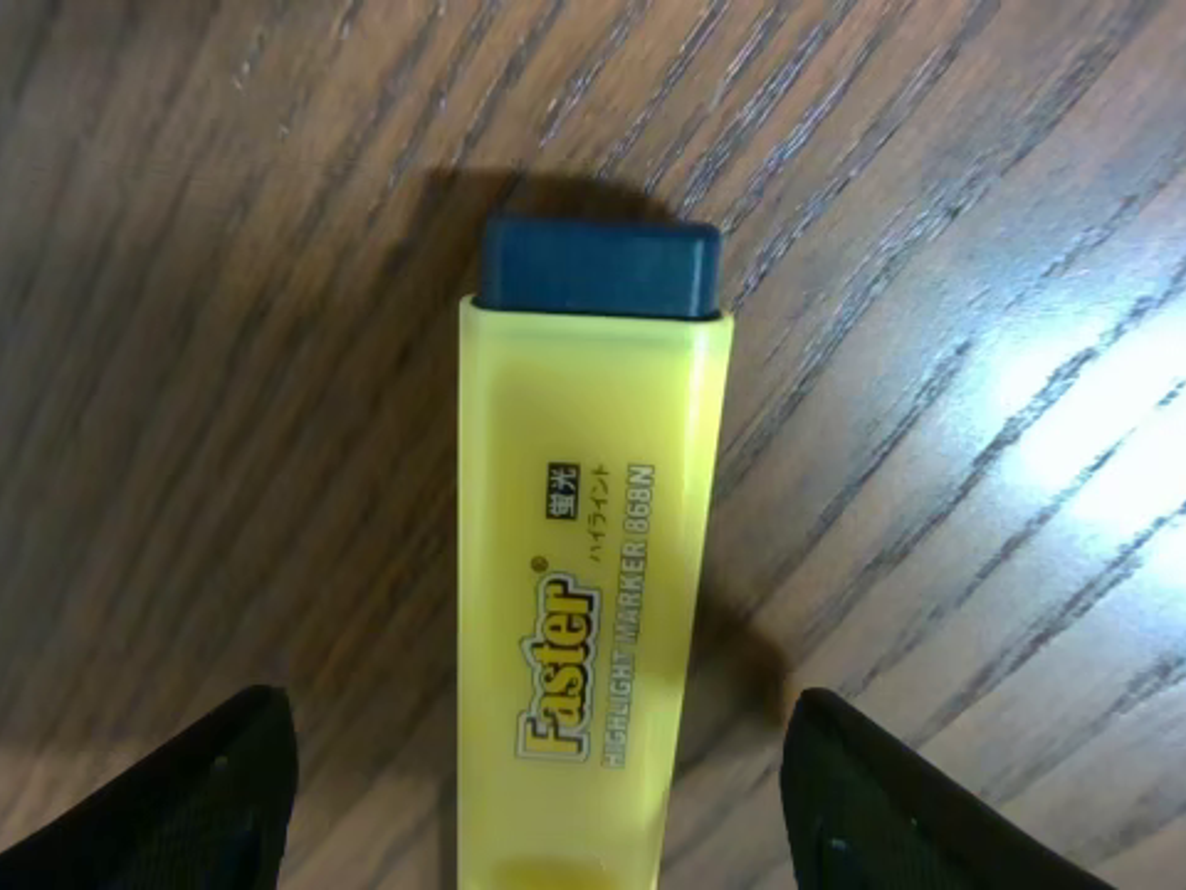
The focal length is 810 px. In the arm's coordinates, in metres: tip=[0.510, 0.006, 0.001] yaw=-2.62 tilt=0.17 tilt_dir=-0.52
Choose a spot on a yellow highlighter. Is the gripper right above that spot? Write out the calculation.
Yellow highlighter: pixel (594, 330)
Where the gripper would land: (525, 730)
Gap right in the image ≈ 0.006 m
Gap up in the image ≈ 0.049 m
Image right, in the arm's axes = (cos(yaw), sin(yaw)) = (cos(-2.62), sin(-2.62)) = (-0.867, -0.498)
Image up, in the arm's axes = (-sin(yaw), cos(yaw)) = (0.498, -0.867)
Move = gap right × image right + gap up × image up = 0.006 × (-0.867, -0.498) + 0.049 × (0.498, -0.867) = (0.019, -0.045) m
New position = tip + move = (0.510, 0.006) + (0.019, -0.045) = (0.529, -0.039) m
Length of the move = √(0.019² + (-0.045)²) = 0.049 m
Lined up (within 0.02 m)? 0.049 ≥ 0.02, so no
